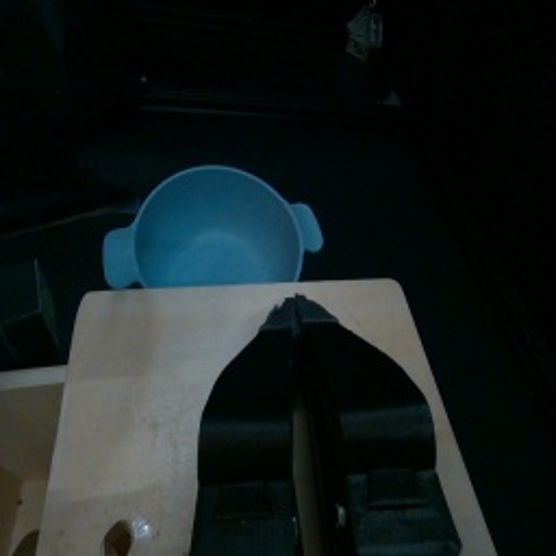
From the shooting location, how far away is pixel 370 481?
0.071 metres

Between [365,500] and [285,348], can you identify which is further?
[285,348]

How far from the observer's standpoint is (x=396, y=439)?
0.071 m

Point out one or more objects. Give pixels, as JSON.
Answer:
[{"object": "wooden box", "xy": [153, 413]}]

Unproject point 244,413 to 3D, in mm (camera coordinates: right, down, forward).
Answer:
(-7, 22, 75)

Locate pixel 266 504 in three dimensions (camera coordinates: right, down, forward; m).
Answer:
(-0.002, 0.035, 0.069)

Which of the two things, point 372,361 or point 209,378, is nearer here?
point 372,361

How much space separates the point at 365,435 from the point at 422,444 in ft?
0.039

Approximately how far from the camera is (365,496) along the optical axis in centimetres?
7.0

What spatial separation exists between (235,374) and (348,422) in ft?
0.100

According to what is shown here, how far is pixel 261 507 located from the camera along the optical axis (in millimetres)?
69

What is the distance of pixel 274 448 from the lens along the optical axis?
71mm

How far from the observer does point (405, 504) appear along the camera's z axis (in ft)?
0.224

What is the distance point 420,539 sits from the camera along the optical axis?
0.064 m

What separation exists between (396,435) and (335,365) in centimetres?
2.3

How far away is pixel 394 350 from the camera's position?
156 mm
